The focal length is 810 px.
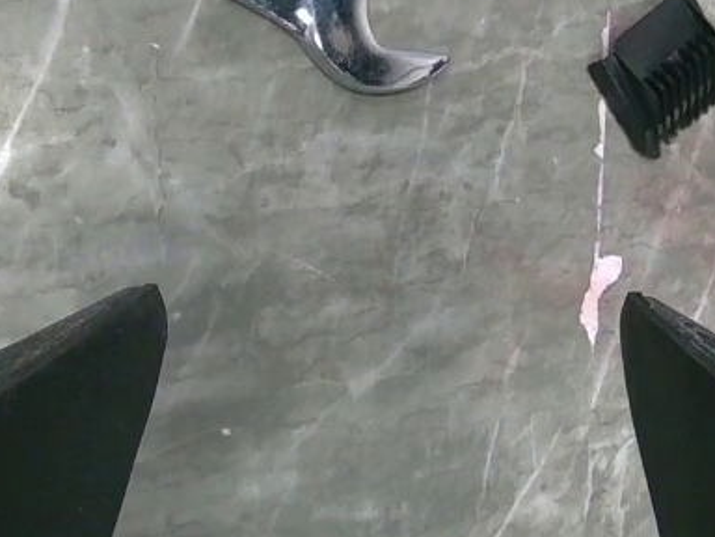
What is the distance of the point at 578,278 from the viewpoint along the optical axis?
270 millimetres

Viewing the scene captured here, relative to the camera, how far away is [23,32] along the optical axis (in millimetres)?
206

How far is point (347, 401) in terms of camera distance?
244mm

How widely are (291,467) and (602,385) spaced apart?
0.367ft

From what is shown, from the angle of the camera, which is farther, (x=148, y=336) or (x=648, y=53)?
(x=648, y=53)

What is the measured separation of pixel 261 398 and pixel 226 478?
24 mm

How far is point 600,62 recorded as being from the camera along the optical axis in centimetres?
26.1

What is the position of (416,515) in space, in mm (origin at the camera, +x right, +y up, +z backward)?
(19, -77, -256)

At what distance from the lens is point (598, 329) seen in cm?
27.5

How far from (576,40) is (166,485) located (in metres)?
0.188

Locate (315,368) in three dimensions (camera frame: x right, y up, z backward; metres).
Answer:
(-0.012, -0.029, -0.240)

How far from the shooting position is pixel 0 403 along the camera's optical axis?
3.83 inches

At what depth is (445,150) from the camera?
0.249 metres

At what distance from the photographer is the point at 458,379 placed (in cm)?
25.7

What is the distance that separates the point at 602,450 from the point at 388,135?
13.4 centimetres

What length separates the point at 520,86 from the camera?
0.842 feet

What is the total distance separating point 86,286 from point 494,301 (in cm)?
12.3

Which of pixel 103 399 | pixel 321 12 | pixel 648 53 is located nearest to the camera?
pixel 103 399

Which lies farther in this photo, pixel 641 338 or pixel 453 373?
pixel 453 373

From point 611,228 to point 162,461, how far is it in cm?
16.2

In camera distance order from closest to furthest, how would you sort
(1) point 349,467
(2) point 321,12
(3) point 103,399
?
(3) point 103,399
(2) point 321,12
(1) point 349,467

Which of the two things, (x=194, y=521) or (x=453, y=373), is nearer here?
(x=194, y=521)

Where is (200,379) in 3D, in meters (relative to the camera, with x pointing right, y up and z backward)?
(-0.043, -0.030, -0.229)
